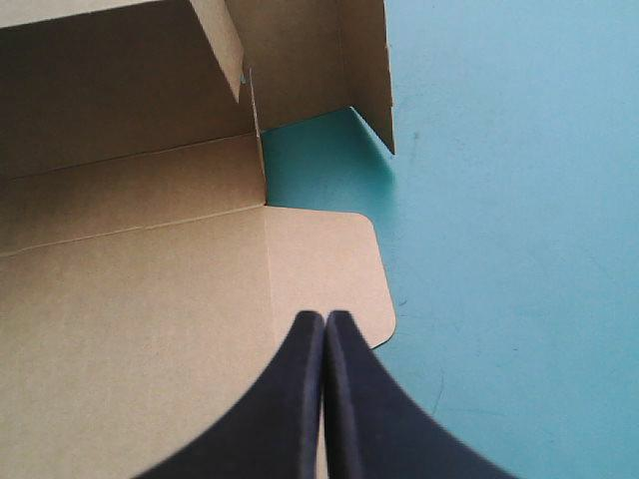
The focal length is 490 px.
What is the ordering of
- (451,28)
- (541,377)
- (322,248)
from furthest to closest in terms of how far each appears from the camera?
(451,28) > (322,248) > (541,377)

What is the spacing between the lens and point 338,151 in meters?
0.501

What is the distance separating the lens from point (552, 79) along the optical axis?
519 mm

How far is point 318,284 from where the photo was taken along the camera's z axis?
1.344ft

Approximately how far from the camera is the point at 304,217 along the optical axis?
45.3cm

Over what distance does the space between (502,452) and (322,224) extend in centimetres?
22.4

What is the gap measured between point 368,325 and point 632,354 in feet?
0.623

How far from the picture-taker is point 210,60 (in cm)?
41.4

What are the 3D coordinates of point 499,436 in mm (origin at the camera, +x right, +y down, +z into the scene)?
(124, 151, 341)

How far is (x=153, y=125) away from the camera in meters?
0.473

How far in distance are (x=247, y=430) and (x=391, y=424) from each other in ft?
0.069

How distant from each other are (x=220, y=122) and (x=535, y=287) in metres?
0.322

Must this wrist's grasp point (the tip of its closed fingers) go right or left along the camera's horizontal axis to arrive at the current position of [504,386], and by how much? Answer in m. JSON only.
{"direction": "right", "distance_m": 0.133}

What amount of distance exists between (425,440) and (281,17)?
1.349 ft

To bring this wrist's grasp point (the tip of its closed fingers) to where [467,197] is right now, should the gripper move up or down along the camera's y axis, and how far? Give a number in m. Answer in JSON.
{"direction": "up", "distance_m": 0.050}

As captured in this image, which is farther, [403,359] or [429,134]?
[429,134]

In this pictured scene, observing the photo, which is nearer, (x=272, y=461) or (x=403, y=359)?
(x=272, y=461)

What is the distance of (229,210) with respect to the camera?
46.1 centimetres

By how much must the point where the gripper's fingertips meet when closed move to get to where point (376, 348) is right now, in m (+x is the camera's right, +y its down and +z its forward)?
(0.044, 0.071, 0.262)

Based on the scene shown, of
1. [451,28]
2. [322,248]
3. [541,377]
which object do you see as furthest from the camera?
[451,28]

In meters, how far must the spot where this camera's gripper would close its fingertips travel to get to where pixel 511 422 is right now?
0.281

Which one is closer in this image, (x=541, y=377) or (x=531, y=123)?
(x=541, y=377)

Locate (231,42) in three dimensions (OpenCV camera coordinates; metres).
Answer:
(-0.070, -0.139, 0.396)

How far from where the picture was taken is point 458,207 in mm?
447

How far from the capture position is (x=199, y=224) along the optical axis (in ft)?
1.493

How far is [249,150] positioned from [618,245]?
0.342 metres

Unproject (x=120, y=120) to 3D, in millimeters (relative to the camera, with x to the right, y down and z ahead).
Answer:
(-183, -89, 459)
